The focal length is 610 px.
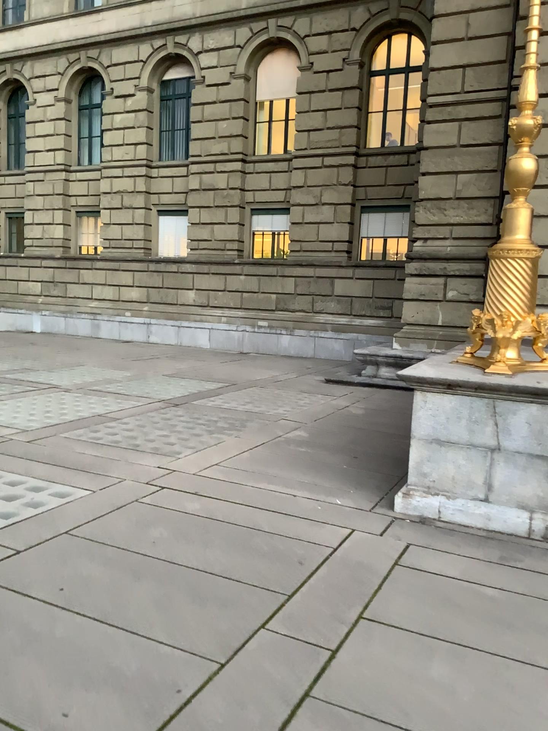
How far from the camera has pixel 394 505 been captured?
4855mm

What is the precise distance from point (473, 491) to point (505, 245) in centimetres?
195

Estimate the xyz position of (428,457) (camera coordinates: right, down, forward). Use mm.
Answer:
(1237, 792, 4828)

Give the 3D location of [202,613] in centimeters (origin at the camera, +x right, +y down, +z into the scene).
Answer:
(-37, 133, 315)

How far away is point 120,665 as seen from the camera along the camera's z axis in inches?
106

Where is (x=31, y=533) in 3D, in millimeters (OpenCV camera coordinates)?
(-1608, 1175, 4035)

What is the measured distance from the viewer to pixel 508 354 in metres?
4.72

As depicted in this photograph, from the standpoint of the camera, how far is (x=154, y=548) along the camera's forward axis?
390 centimetres

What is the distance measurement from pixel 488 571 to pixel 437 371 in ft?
5.08

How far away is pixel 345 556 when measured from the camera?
396 cm

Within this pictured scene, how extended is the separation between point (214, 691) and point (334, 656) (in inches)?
24.1

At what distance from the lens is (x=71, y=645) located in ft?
9.22

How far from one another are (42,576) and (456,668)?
2.27 metres

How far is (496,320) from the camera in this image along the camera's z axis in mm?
4809

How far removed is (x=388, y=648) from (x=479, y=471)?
2063 millimetres

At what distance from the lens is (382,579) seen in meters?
3.67

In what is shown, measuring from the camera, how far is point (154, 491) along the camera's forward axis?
4922 millimetres
